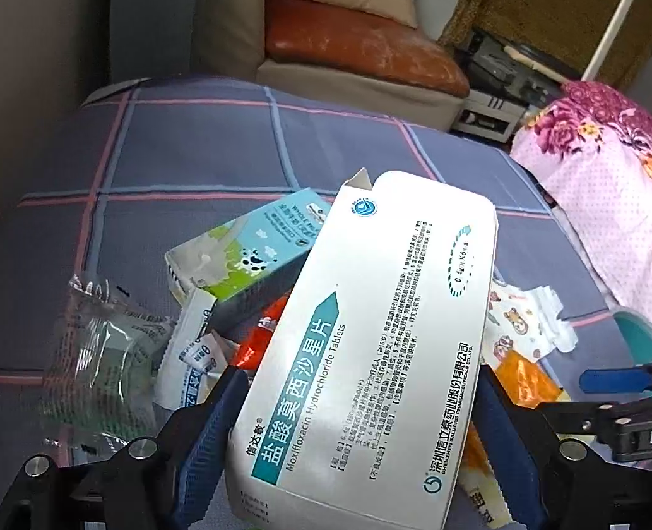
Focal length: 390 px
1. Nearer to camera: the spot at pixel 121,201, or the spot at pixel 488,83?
the spot at pixel 121,201
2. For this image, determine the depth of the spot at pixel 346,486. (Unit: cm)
8.5 cm
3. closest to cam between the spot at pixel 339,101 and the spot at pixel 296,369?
the spot at pixel 296,369
